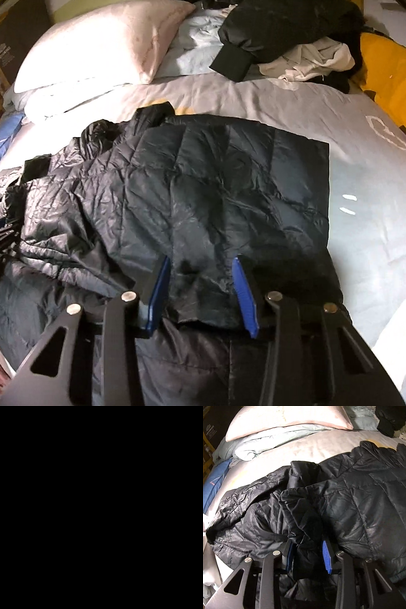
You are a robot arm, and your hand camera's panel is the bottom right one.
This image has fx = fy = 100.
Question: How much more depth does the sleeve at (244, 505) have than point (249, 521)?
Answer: ~22mm

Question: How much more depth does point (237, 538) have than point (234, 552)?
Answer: ~29mm

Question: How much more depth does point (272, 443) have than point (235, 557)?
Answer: ~259mm

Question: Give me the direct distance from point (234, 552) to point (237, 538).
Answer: ~35mm

